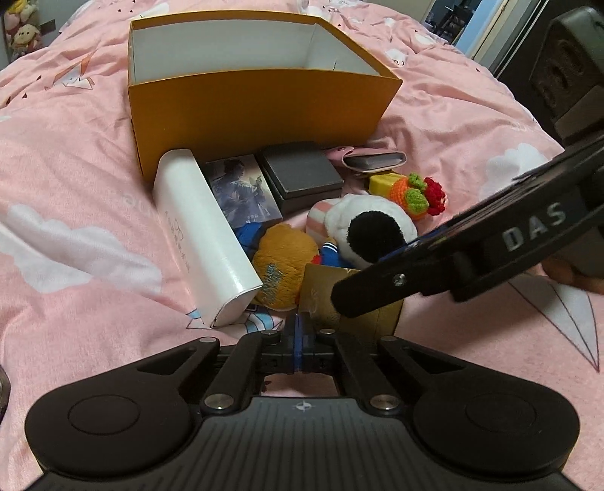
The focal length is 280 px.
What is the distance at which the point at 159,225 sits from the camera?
0.218 meters

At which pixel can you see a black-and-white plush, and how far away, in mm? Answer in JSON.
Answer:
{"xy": [370, 230], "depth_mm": 195}

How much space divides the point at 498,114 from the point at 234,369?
16.58 inches

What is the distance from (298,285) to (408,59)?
0.652m

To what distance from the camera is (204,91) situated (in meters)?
0.193

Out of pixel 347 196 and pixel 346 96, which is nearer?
pixel 347 196

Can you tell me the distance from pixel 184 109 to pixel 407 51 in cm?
72.2

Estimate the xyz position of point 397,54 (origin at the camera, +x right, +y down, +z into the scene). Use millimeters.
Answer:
(239, -496, 553)

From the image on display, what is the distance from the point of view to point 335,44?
0.339 meters

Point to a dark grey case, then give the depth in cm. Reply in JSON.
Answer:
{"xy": [302, 174], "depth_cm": 27.6}

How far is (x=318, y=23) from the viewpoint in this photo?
1.137 feet

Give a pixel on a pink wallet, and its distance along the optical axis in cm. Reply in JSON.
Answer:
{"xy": [374, 161], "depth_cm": 28.6}

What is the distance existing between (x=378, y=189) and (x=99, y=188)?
0.871 ft

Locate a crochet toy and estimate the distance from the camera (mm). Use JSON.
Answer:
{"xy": [419, 193], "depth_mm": 227}

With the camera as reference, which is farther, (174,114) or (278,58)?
(278,58)

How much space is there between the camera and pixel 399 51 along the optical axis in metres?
0.575

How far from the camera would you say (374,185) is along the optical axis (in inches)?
11.02

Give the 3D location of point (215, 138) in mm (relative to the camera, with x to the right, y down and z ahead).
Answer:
(-84, -108, 245)

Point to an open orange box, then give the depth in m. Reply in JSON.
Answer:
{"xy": [261, 110], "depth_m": 0.242}

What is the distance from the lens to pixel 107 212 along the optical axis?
0.181 metres

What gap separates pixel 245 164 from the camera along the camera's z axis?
27.8 centimetres

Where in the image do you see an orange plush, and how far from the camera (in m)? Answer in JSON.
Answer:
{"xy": [283, 257], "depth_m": 0.212}

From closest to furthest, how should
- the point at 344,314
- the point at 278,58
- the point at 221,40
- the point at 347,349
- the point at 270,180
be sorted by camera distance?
the point at 347,349, the point at 344,314, the point at 270,180, the point at 221,40, the point at 278,58
